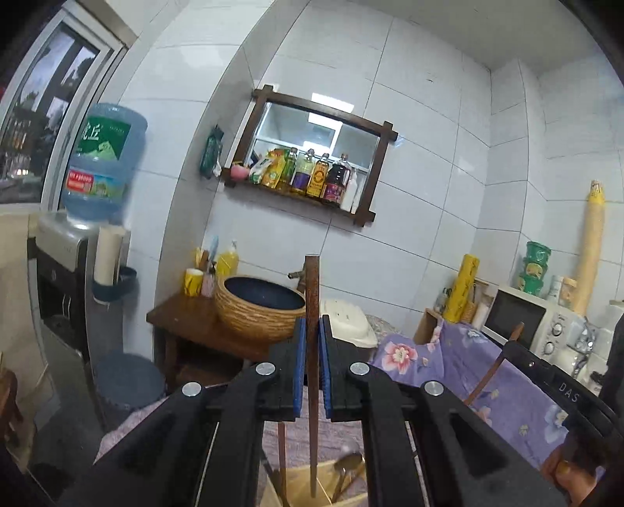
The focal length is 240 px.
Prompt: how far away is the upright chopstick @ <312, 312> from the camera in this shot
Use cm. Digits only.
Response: 11.3

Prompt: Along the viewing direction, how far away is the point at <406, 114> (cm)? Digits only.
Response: 108.8

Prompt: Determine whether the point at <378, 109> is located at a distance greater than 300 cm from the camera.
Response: No.

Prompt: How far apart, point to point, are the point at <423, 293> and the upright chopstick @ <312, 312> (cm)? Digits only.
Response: 131.8

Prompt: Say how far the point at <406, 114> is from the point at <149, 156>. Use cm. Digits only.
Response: 128.8

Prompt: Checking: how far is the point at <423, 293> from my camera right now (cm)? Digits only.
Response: 125.8

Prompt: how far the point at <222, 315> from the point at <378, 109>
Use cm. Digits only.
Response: 126.0

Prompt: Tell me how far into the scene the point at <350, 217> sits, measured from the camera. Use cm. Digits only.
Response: 111.1

